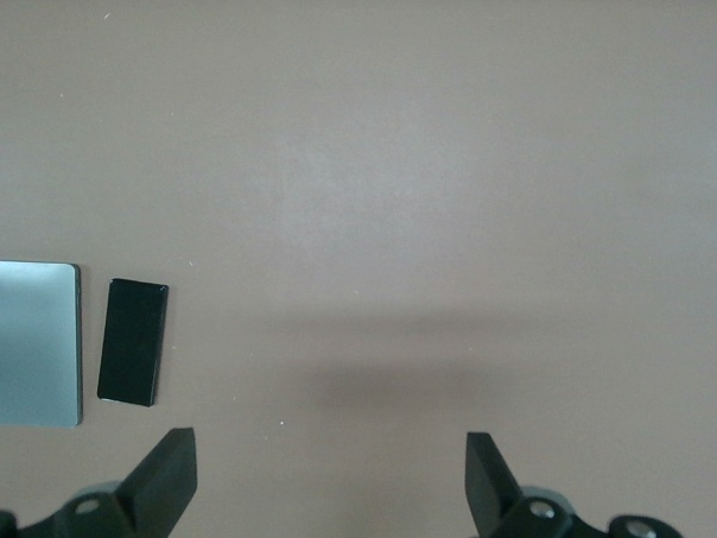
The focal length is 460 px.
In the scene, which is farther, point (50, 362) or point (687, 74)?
point (50, 362)

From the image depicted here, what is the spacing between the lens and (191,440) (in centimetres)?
15.4

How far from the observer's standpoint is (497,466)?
0.395 ft

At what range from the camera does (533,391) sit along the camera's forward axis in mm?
578

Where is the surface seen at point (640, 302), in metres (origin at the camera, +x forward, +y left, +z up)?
(0.566, -0.354, -0.042)

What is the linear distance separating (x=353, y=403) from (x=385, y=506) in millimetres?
145

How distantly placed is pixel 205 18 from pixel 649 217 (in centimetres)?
59.9

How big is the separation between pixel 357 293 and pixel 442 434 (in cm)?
21.1

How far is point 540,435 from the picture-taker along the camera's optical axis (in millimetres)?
581

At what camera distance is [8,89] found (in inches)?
22.72

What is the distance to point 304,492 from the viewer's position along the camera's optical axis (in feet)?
1.958

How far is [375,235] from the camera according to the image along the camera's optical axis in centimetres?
57.3

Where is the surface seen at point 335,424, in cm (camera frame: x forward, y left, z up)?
(59.0, 3.0, -20.1)

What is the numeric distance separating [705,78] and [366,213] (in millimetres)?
441

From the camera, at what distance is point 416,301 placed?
1.891ft

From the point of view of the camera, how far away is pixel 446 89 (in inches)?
21.99

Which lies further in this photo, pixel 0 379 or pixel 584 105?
pixel 0 379

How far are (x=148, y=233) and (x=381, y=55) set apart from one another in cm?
36.4

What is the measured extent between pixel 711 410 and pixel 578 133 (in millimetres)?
391

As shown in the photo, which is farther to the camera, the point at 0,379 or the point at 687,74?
the point at 0,379

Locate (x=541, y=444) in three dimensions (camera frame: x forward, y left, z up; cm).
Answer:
(58.1, -23.6, -22.6)
